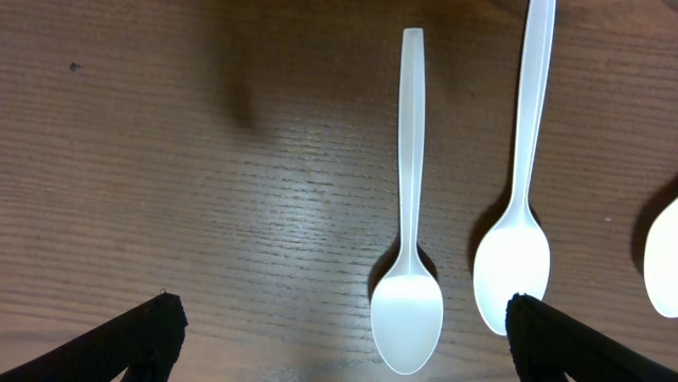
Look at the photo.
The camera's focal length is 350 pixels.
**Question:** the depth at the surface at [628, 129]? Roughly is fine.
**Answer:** 15cm

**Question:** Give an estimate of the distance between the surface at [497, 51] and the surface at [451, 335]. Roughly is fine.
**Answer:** 15cm

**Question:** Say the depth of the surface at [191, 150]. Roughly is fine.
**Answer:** 16cm

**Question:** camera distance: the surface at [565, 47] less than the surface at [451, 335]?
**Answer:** Yes

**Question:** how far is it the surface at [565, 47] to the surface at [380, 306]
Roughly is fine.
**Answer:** 14cm

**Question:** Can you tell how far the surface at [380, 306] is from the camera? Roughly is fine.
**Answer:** 17cm

